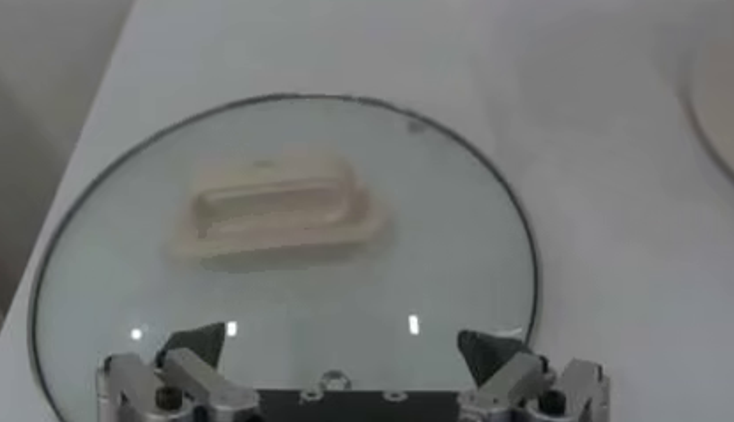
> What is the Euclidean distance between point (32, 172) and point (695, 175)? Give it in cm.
My estimate is 73.4cm.
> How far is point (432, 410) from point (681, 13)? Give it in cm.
Looks like 44.4cm.
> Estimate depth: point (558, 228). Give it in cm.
It's 34.6cm away.
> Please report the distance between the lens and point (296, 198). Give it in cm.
I'd estimate 29.3cm.
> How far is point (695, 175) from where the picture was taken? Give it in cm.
36.8cm or so.
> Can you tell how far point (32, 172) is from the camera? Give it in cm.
Around 72.8cm.
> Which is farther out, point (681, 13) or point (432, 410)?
Point (681, 13), I'd say.
